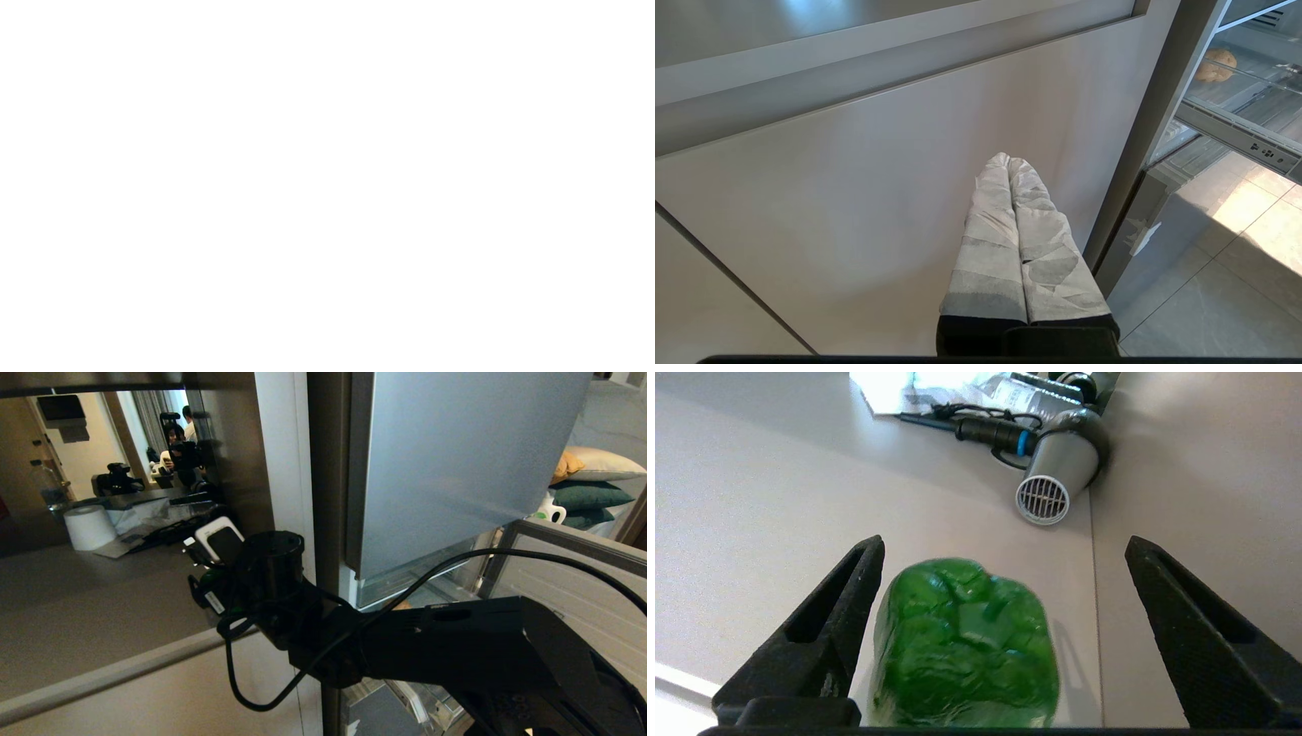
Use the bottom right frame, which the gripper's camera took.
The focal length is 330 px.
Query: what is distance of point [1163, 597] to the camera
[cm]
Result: ~10.0 cm.
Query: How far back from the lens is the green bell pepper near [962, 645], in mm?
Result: ~110 mm.
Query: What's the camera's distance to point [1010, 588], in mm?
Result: ~129 mm.
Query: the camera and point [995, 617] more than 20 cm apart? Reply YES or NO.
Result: NO.
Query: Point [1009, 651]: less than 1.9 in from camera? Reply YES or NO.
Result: NO.
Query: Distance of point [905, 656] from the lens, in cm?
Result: ~10.7 cm.
